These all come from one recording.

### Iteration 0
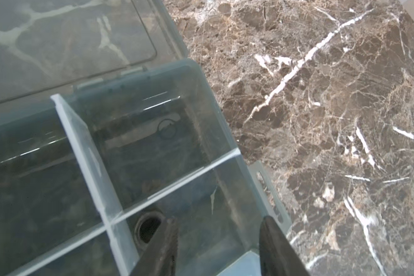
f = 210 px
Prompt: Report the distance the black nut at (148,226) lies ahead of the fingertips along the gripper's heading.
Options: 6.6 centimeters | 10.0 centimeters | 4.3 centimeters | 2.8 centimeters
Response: 2.8 centimeters


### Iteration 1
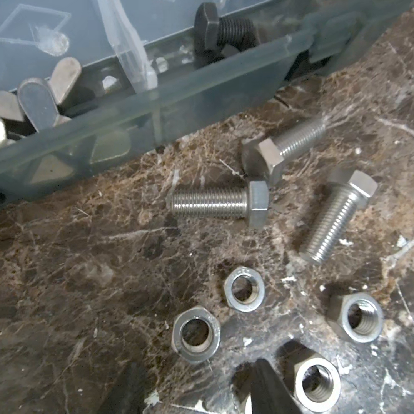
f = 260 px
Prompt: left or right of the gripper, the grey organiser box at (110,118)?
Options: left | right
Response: left

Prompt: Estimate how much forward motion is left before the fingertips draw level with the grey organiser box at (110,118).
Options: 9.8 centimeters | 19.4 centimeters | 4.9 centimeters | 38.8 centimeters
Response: 4.9 centimeters

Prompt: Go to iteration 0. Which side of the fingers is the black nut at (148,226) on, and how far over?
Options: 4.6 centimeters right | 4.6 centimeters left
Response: 4.6 centimeters left

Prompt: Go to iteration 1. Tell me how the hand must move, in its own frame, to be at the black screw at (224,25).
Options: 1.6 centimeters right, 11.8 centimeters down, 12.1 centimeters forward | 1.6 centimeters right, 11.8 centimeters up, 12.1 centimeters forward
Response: 1.6 centimeters right, 11.8 centimeters up, 12.1 centimeters forward

